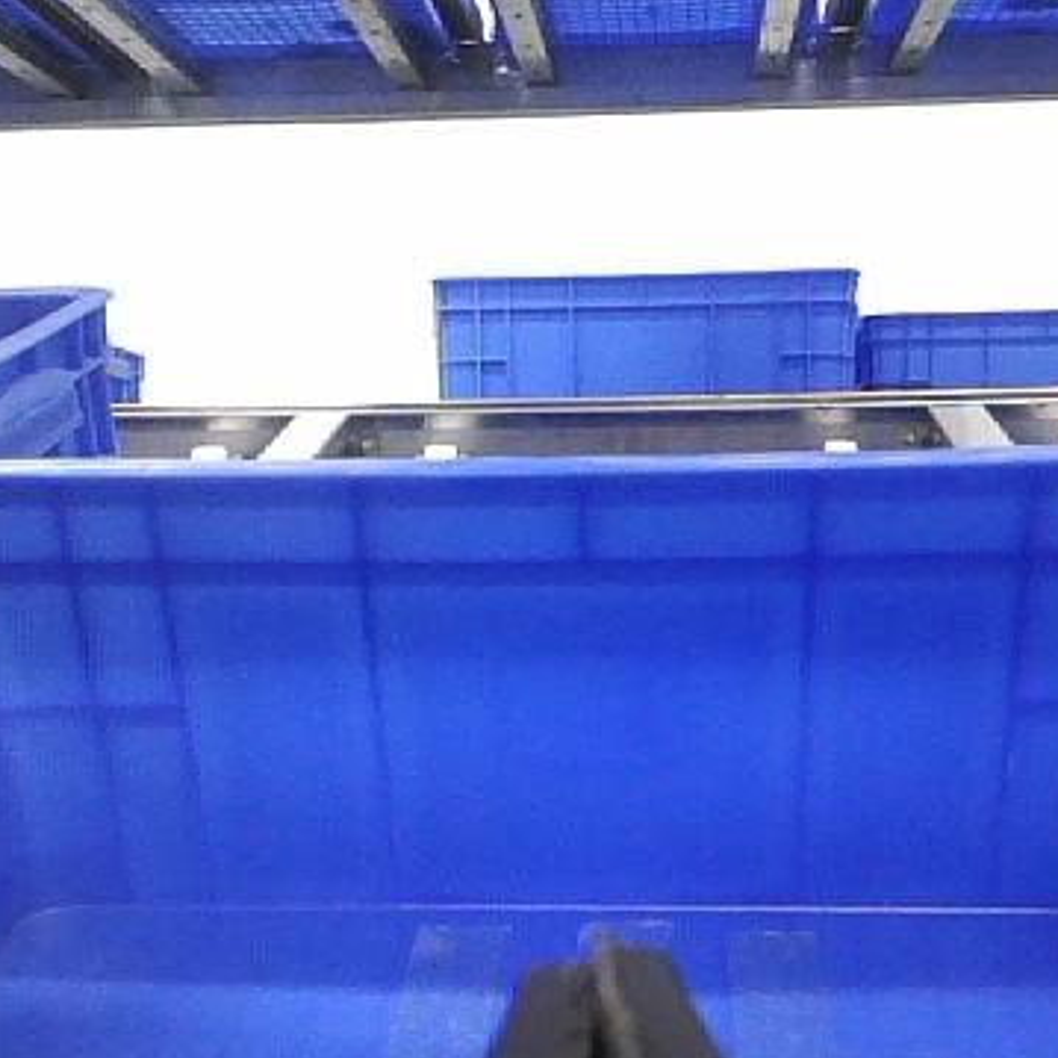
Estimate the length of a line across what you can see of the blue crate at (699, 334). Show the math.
Physical size ~ 38.7 cm
Edge pixels: (440, 339), (856, 329)
Apparent size = sqrt((856 - 440)**2 + (339 - 329)**2) = 416 px
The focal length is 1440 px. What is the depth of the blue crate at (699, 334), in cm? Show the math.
Distance = focal length * physical size / apparent size = 1440 * 38.7 / 416 = 134.0 cm
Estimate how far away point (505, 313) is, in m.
1.344
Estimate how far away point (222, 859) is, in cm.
48.5
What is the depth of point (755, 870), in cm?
47.5
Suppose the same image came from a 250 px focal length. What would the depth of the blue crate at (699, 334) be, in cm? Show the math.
Distance = focal length * physical size / apparent size = 250 * 38.7 / 416 = 23.3 cm
